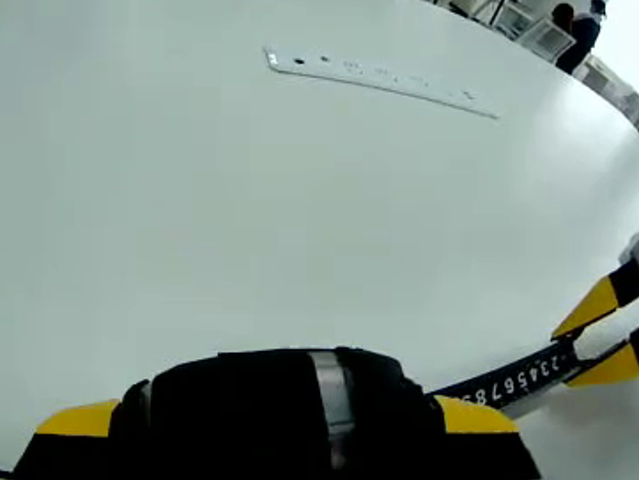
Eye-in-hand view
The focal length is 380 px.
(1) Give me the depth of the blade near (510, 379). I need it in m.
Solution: Estimated at 0.161 meters.
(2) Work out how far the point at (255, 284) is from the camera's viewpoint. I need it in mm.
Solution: Around 178 millimeters.
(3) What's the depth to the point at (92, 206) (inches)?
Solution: Approximately 6.9 inches.
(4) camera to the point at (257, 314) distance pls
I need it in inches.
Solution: Around 6.6 inches.
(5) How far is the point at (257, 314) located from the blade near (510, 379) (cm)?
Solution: Around 13.0 centimeters, point to point.
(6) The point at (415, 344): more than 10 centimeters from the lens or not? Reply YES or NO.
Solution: YES
